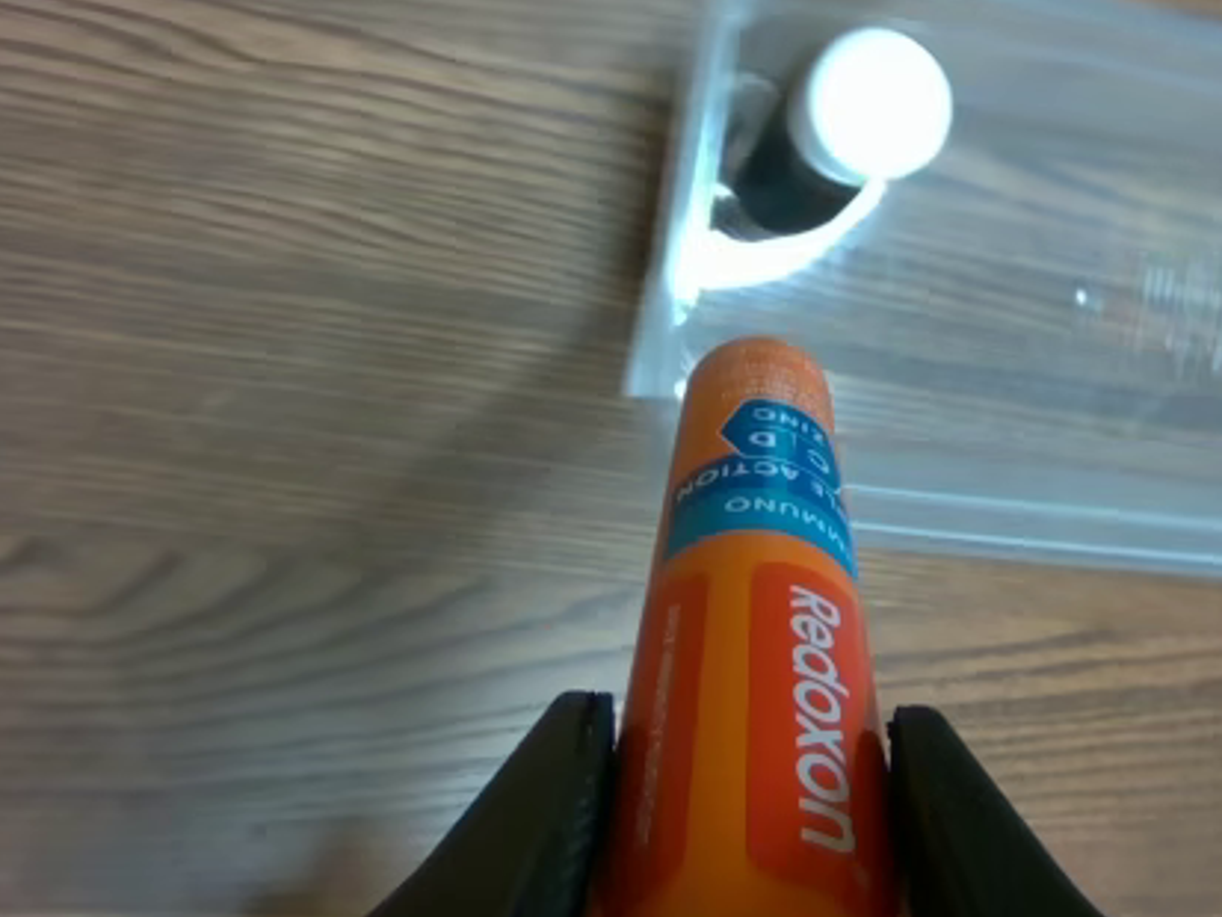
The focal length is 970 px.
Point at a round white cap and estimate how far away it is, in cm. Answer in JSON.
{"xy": [868, 113], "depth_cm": 19.5}
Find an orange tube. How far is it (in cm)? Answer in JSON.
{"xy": [750, 847], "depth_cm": 7.2}
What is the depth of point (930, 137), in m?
0.199
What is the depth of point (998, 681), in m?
0.355
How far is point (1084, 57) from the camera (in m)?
0.324
